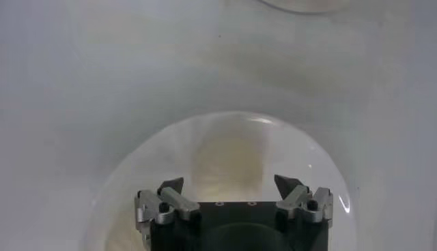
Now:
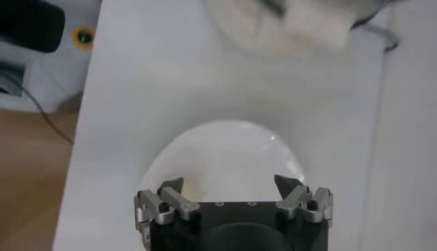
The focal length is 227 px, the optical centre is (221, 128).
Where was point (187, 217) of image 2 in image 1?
on the gripper
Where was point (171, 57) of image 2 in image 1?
[136, 12]
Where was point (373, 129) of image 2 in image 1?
out of view
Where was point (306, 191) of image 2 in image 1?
on the gripper
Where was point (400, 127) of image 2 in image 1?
out of view
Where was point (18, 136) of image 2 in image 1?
out of view
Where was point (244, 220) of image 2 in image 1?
on the gripper
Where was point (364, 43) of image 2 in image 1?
out of view
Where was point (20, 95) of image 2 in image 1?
out of view
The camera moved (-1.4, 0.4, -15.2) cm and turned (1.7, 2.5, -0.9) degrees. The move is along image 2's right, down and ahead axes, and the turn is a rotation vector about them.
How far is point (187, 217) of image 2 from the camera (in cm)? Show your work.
Match in image 1: it moves with the camera, so can't triangulate
Estimated depth ~ 14.8 cm
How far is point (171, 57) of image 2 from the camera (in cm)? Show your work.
Match in image 1: (136, 12)
Lens distortion: small
With the camera's turn undone = (136, 12) rotated by (-1.7, -2.5, 0.9) degrees = (128, 17)
Parallax in x = 128 - 171 = -43 px
Pixels from centre = 128 - 221 = -93 px
Depth = (focal length * move right - pixels from centre * move ahead) / parallax = (227 * (-1.4) - (-93) * (-15.2)) / (-43) = (-317.8 - 1413.6) / (-43) = -1731.4 / (-43) = 40.3 cm
